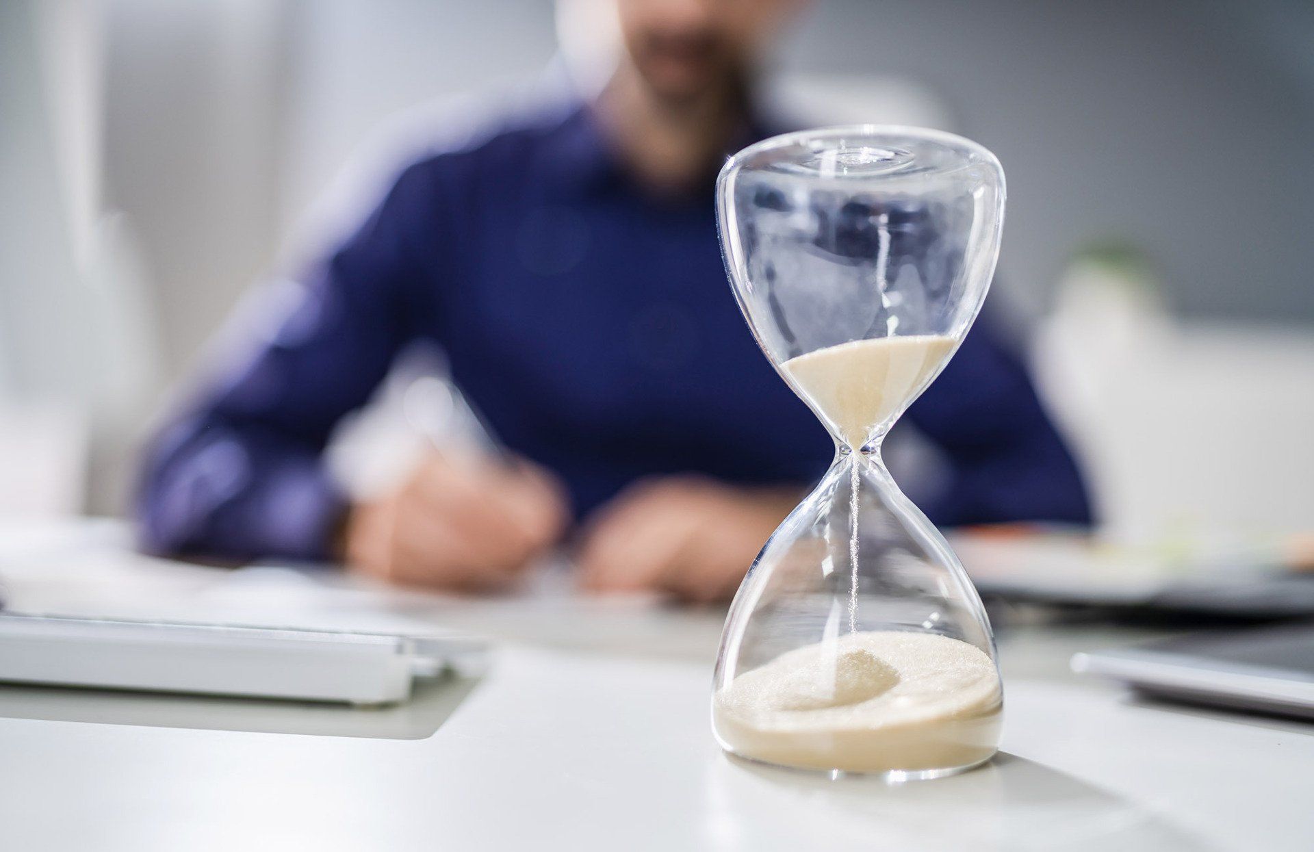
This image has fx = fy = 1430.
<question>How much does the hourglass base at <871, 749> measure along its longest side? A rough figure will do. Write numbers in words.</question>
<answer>Eight centimetres</answer>
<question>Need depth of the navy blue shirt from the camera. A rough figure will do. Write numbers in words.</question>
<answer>One hundred two centimetres</answer>
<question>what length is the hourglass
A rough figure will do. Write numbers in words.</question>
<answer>Eighteen centimetres</answer>
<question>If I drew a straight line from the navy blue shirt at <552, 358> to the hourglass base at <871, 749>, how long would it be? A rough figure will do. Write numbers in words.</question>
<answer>Sixty-six centimetres</answer>
